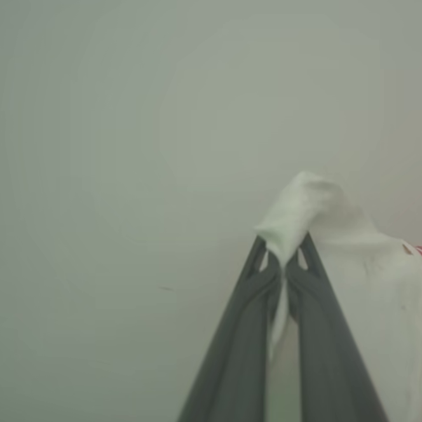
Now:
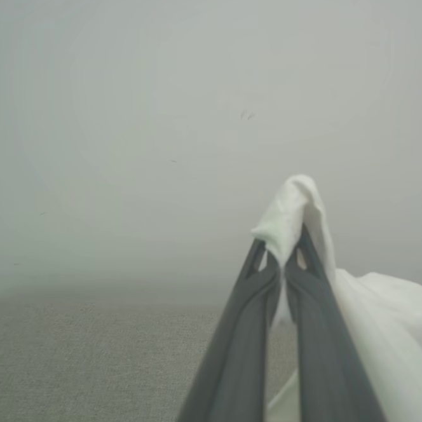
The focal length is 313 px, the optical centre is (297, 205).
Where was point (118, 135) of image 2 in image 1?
[64, 242]
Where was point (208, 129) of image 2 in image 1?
[204, 232]
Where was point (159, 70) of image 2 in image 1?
[125, 145]
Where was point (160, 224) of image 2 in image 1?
[131, 369]
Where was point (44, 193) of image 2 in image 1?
out of view
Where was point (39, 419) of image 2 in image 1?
out of view
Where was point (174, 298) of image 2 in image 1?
out of view
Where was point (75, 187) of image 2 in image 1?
[5, 316]
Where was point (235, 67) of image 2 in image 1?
[248, 136]
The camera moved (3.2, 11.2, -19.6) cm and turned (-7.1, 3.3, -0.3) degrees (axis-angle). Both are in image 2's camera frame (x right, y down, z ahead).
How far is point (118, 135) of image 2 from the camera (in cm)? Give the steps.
Match in image 1: (64, 242)
Lens distortion: too large to triangulate
Depth ≈ 49.5 cm
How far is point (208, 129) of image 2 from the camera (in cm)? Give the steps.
Match in image 1: (204, 232)
Lens distortion: small
With the camera's turn undone = (204, 232) rotated by (7.1, -3.3, 0.3) degrees = (184, 193)
Disparity in y = 193 - 129 = 64 px
Pixels from centre = 193 - 205 = -12 px
Depth = (focal length × move down - pixels from centre × move ahead) / disparity = (313 × 11.2 - (-12) × (-19.6)) / 64 = (3505.6 - 235.2) / 64 = 3270.4 / 64 = 51.1 cm
